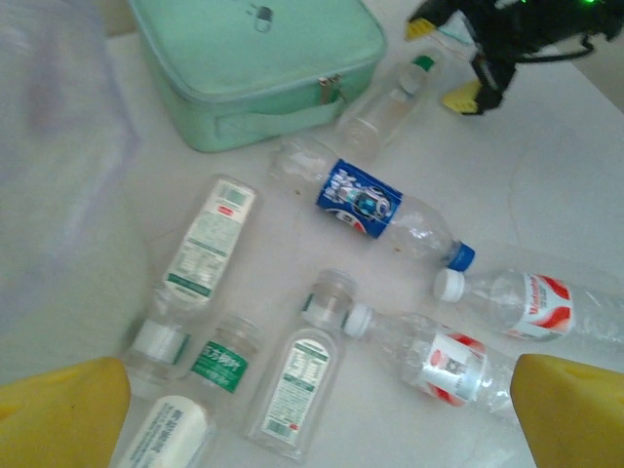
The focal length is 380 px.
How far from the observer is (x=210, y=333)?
1.189 feet

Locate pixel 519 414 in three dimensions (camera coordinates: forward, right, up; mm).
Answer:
(91, 50, -44)

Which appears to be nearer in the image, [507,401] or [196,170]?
[507,401]

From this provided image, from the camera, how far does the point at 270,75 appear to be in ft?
1.287

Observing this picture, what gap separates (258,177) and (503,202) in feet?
1.001

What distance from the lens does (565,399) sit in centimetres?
7.5

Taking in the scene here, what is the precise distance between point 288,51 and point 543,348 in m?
0.422

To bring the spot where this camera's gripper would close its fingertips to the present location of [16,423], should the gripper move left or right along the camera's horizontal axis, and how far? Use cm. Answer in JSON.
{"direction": "left", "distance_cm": 5.1}

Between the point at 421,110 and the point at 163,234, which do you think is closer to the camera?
the point at 163,234

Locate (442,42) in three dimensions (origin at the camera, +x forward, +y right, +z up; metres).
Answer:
(0.586, 0.200, 0.294)

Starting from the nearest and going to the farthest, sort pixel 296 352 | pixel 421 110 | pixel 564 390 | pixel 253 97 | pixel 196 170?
pixel 564 390
pixel 296 352
pixel 253 97
pixel 196 170
pixel 421 110

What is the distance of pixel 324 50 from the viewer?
42.1cm

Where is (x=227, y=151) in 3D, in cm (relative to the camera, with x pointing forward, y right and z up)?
(45.1, -10.0, 9.6)

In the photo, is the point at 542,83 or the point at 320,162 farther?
the point at 542,83

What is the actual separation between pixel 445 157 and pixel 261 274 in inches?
11.13

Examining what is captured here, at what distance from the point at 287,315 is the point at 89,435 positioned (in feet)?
0.998

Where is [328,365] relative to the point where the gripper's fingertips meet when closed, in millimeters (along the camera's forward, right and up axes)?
(218, 11, -72)

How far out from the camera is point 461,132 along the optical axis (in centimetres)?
51.8

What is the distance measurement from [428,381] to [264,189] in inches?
10.18

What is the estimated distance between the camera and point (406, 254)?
408mm

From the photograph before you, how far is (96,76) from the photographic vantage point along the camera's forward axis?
14.1 centimetres

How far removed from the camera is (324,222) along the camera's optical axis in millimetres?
430

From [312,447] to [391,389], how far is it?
3.55 inches

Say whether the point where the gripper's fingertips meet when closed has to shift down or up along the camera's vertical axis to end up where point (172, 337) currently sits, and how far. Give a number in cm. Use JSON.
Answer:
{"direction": "down", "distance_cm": 5.3}

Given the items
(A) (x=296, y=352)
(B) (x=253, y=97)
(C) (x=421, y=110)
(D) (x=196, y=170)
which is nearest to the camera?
(A) (x=296, y=352)

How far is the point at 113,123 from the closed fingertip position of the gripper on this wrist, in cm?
12.9

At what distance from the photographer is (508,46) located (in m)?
0.397
